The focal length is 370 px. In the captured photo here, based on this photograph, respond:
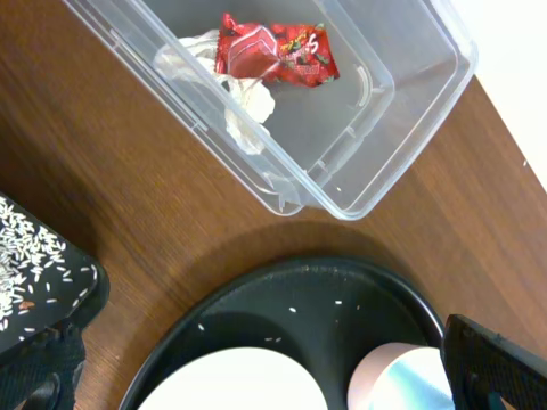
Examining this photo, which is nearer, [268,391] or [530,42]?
[268,391]

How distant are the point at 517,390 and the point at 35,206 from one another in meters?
0.298

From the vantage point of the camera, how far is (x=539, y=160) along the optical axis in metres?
0.467

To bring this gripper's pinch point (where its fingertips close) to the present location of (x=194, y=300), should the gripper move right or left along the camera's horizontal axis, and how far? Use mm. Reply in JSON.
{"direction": "left", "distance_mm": 65}

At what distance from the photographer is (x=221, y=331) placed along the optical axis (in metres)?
0.319

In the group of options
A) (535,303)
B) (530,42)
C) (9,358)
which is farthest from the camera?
(535,303)

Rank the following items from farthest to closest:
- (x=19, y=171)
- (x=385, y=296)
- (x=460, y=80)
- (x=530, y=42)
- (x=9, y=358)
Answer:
(x=530, y=42) → (x=385, y=296) → (x=460, y=80) → (x=19, y=171) → (x=9, y=358)

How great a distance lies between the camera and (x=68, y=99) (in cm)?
27.5

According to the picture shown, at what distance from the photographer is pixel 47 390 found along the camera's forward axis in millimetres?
81

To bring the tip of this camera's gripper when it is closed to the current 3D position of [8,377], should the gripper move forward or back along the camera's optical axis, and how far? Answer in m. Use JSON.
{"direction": "back", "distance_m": 0.027}

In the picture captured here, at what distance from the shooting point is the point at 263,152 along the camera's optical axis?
0.784ft

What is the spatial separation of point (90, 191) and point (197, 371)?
0.169 meters

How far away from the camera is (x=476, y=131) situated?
44.5cm

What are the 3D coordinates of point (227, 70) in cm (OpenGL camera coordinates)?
(-3.5, 10.1, -27.7)

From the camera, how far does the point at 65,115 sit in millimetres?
274

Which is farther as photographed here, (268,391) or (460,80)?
(268,391)

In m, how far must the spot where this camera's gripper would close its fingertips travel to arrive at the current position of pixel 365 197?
0.184

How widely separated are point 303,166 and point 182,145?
0.113 m

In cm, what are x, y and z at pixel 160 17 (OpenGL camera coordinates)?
(-9.2, 15.3, -29.8)

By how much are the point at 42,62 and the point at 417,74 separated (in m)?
0.312

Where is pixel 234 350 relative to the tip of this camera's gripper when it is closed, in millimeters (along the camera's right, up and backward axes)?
(-31, -90, -220)

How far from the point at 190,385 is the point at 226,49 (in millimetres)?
268

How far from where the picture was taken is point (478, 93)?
44.5 cm

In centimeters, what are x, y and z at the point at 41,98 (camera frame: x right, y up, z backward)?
(-17.1, 7.9, -26.8)

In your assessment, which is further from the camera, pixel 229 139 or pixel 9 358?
pixel 229 139

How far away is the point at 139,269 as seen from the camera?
0.296 meters

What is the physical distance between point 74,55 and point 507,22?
43.9 centimetres
